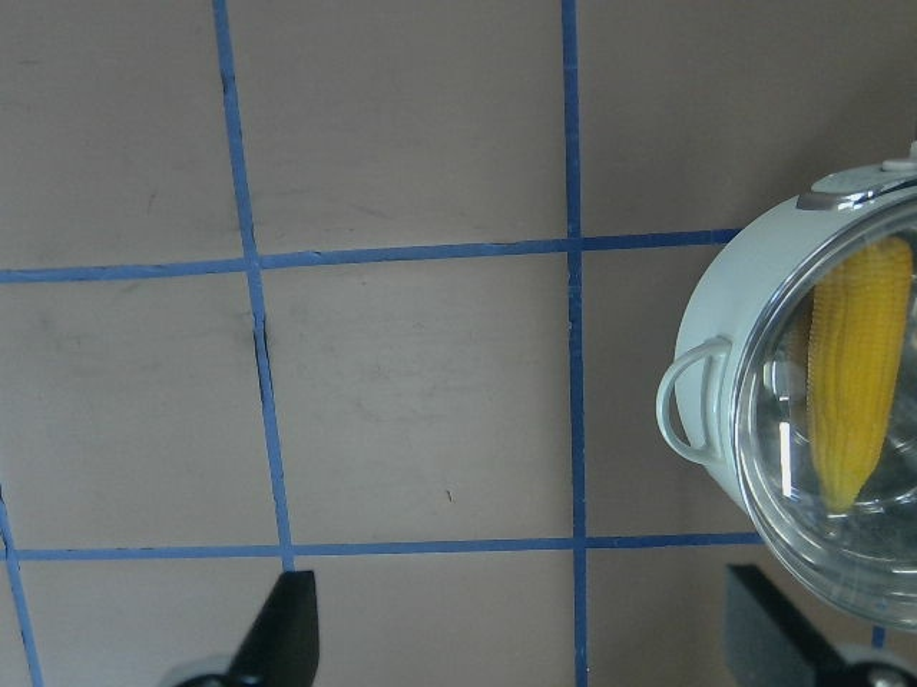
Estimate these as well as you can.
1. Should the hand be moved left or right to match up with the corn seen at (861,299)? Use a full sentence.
To reach the corn seen at (861,299), the hand has to go right.
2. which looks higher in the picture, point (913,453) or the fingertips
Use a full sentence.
Point (913,453) is higher in the picture.
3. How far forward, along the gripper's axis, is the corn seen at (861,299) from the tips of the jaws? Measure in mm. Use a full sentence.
The gripper's remaining advance to be level with the corn seen at (861,299) is 235 mm.
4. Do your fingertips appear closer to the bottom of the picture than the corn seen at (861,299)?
Yes.
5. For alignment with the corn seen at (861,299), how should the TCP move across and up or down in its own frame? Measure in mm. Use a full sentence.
The in-plane displacement from the gripper axis to the corn seen at (861,299) amounts to 222 mm to the right and 60 mm up.
